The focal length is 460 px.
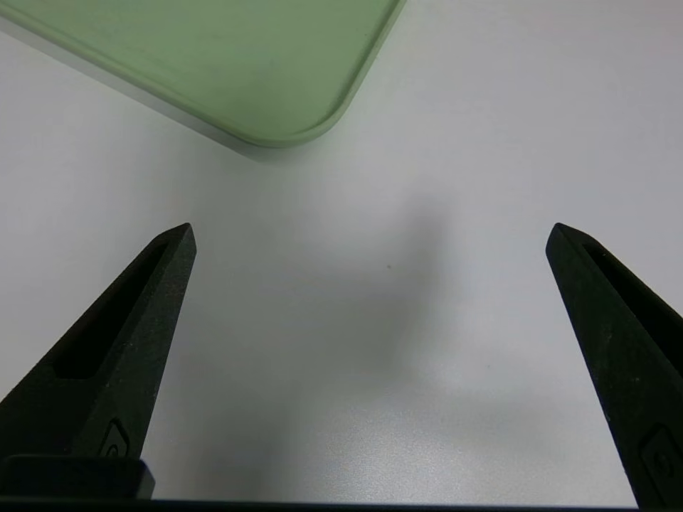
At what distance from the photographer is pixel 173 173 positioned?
7.75 inches

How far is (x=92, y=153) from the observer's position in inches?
7.63

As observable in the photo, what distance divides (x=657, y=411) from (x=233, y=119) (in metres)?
0.183

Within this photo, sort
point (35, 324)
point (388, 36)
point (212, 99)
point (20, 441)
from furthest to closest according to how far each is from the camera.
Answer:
point (388, 36), point (212, 99), point (35, 324), point (20, 441)

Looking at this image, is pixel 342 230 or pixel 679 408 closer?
pixel 679 408

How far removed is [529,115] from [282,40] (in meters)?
0.123

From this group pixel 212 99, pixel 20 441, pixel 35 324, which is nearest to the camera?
pixel 20 441

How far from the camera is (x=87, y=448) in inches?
2.46

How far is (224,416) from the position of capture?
0.594 feet

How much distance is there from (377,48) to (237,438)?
182mm

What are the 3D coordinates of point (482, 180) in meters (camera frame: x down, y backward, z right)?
(-0.035, -0.215, 0.065)

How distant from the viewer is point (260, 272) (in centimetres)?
19.4

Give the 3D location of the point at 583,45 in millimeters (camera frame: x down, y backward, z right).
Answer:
(-108, -238, 124)

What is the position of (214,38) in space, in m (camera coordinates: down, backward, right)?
(-0.099, -0.209, -0.058)

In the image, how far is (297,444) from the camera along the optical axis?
0.598ft

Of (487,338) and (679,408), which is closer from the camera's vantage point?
(679,408)

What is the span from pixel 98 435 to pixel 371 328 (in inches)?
5.42

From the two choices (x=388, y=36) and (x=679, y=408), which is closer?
(x=679, y=408)

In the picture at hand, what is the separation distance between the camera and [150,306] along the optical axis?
87 mm

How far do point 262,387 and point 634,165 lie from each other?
0.205 metres

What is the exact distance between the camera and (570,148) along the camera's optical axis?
0.225 metres

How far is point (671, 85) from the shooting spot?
24.0 centimetres

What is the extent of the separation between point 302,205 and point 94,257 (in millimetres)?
89
